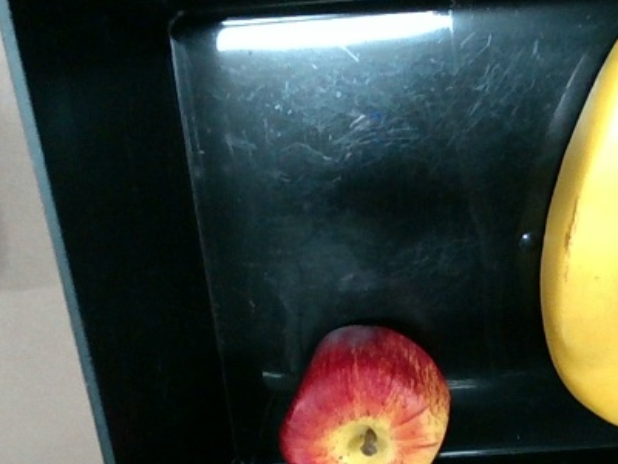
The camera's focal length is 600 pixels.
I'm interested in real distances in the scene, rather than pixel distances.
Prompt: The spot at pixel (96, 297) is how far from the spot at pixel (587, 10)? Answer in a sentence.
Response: The vector from the spot at pixel (587, 10) to the spot at pixel (96, 297) has a length of 219 millimetres.

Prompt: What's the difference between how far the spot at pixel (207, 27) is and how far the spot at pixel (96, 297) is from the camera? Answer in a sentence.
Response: The front-to-back separation from the spot at pixel (96, 297) back to the spot at pixel (207, 27) is 64 millimetres.

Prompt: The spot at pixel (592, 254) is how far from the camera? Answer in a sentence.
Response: From where the picture was taken, the spot at pixel (592, 254) is about 228 millimetres away.

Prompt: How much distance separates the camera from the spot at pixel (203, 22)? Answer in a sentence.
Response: The estimated depth of the spot at pixel (203, 22) from the camera is 261 millimetres.

